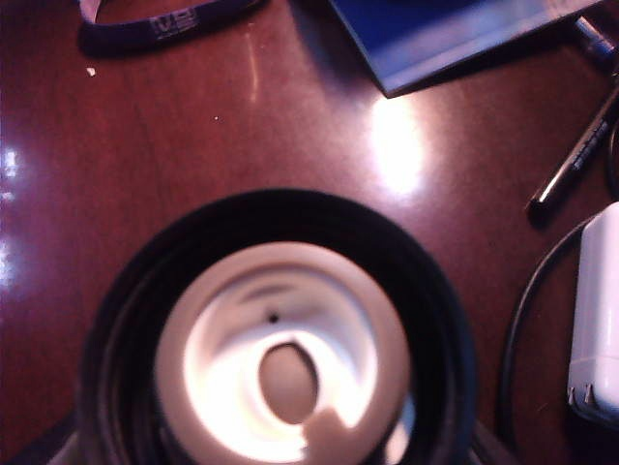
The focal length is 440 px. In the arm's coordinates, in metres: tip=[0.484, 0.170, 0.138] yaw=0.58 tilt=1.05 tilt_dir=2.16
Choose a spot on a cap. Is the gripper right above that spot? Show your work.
Cap: at (280, 350)
Going straight down, the gripper lands at: (273, 402)
Gap right in the image ~ 0.003 m
Gap up in the image ~ 0.005 m
Image right, in the arm's axes = (cos(yaw), sin(yaw)) = (cos(0.58), sin(0.58)) = (0.836, 0.548)
Image up, in the arm's axes = (-sin(yaw), cos(yaw)) = (-0.548, 0.836)
Move = gap right * image right + gap up * image up = 0.003 * (0.836, 0.548) + 0.005 * (-0.548, 0.836) = (0.000, 0.006) m
Goal = tip + move = (0.484, 0.170) + (0.000, 0.006) = (0.484, 0.176) m
Distance to move = sqrt(0.000**2 + 0.006**2) = 0.006 m
Lined up (within 0.02 m)? 0.006 < 0.02, so yes
